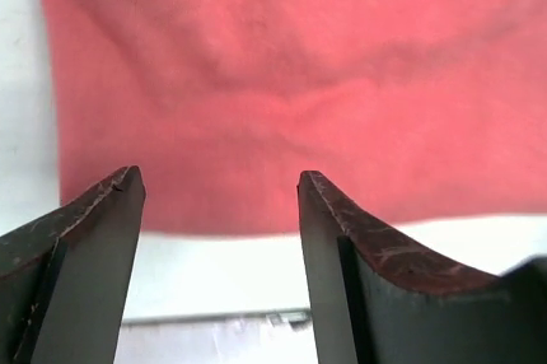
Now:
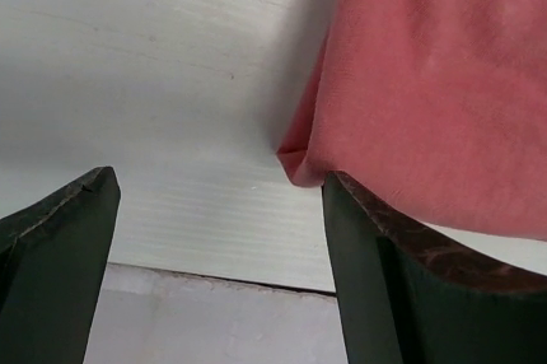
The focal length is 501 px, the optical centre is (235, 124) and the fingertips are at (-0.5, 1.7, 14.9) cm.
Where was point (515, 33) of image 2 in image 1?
[230, 59]
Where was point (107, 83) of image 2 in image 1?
out of view
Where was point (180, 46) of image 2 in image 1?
out of view
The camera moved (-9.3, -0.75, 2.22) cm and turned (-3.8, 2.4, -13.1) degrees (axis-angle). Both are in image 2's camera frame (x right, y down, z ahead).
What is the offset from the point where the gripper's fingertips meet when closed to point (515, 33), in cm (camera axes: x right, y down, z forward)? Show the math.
Same point in image 1: (230, 59)
Lens distortion: small
Without the rotation = (230, 59) rotated by (3.8, -2.4, 13.1) degrees = (228, 23)
Shift in x = 228 − 515 = -287 px
Pixels from centre = 228 − 235 = -7 px
Depth = (focal length × move right − pixels from centre × move ahead) ÷ shift = (501 × (-9.3) − (-7) × 2.22) ÷ (-287) = (-4659.3 − (-15.54)) ÷ (-287) = -4643.76 ÷ (-287) = 16.2 cm
Right of the camera ≈ 9.2 cm
Down from the camera ≈ -3.0 cm
Offset = (right, down, depth) − fingertips = (9.2, -3.0, 16.2) − (-0.5, 1.7, 14.9) = (9.7, -4.7, 1.3) cm
Between the fingers? no
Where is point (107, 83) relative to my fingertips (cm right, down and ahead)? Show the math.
Same point in image 1: out of view, so can't triangulate
Estimated depth ≈ 16.6 cm
Right of the camera = (x − centre x) × depth ÷ focal length = (107 − 235) × 16.6 ÷ 501 = -4.2 cm
Down from the camera = (y − centre y) × depth ÷ focal length = (83 − 124) × 16.6 ÷ 501 = -1.4 cm
Offset = (right, down, depth) − fingertips = (-4.2, -1.4, 16.6) − (-0.5, 1.7, 14.9) = (-3.7, -3.1, 1.7) cm
Between the fingers? no
